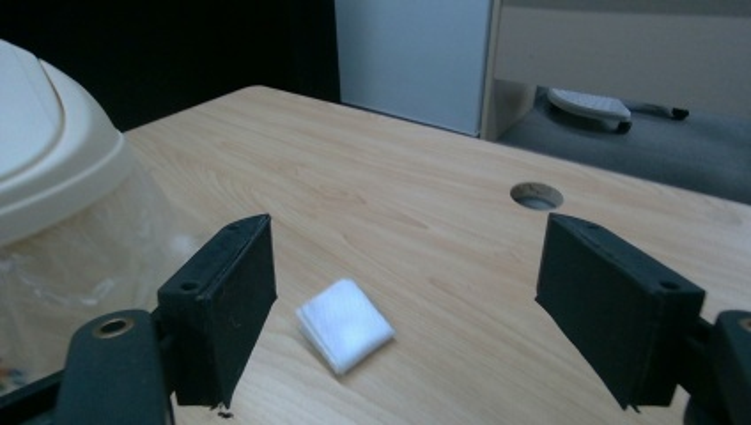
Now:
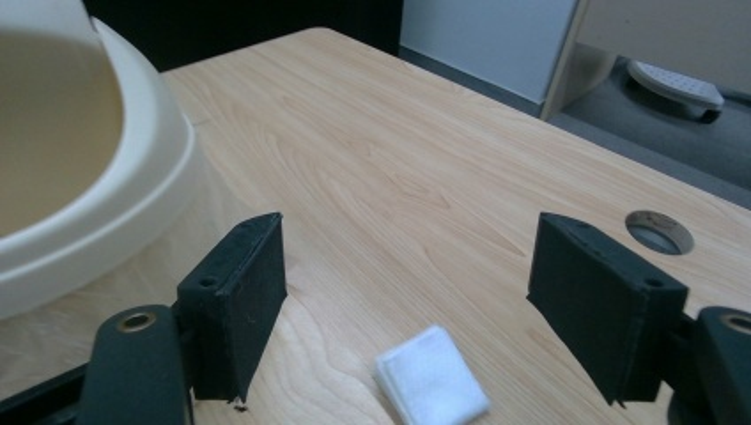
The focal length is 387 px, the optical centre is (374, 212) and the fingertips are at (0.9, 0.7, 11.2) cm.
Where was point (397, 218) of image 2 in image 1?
[320, 216]
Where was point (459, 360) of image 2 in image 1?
[366, 301]
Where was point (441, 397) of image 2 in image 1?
[351, 328]
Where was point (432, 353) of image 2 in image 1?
[342, 299]
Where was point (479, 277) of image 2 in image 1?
[388, 248]
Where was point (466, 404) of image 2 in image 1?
[373, 332]
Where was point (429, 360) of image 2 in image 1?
[340, 303]
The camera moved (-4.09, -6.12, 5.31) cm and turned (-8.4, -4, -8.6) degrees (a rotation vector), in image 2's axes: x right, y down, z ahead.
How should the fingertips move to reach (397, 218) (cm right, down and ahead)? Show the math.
Match in image 1: (320, 216)
Lens distortion: small
Corrected for the turn = (320, 216) rotated by (8.4, 4, 8.6) degrees = (351, 153)
Parallax in y = 153 - 218 = -65 px
Pixels from centre = 153 - 212 = -59 px
Depth = (focal length · move down - pixels from centre · move ahead) / parallax = (387 · (-6.12) - (-59) · 5.31) / (-65) = (-2368.44 - (-313.29)) / (-65) = -2055.15 / (-65) = 31.6 cm
Right of the camera = (x - centre x) · depth / focal length = (397 - 374) · 31.6 / 387 = 1.9 cm
Down from the camera = (y - centre y) · depth / focal length = (218 - 212) · 31.6 / 387 = 0.5 cm
Offset = (right, down, depth) - fingertips = (1.9, 0.5, 31.6) - (0.9, 0.7, 11.2) = (1.0, -0.2, 20.4) cm
If I closed now, would that point be between the fingertips? no
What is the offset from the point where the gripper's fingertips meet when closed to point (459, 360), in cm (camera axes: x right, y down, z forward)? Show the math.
Match in image 1: (366, 301)
Lens distortion: small
Corrected for the turn = (366, 301) rotated by (8.4, 4, 8.6) degrees = (384, 243)
Parallax in y = 243 - 360 = -117 px
Pixels from centre = 243 - 212 = 31 px
Depth = (focal length · move down - pixels from centre · move ahead) / parallax = (387 · (-6.12) - 31 · 5.31) / (-117) = (-2368.44 - 164.61) / (-117) = -2533.05 / (-117) = 21.7 cm
Right of the camera = (x - centre x) · depth / focal length = (459 - 374) · 21.7 / 387 = 4.8 cm
Down from the camera = (y - centre y) · depth / focal length = (360 - 212) · 21.7 / 387 = 8.3 cm
Offset = (right, down, depth) - fingertips = (4.8, 8.3, 21.7) - (0.9, 0.7, 11.2) = (3.9, 7.6, 10.5) cm
If I closed now, would that point be between the fingertips? no
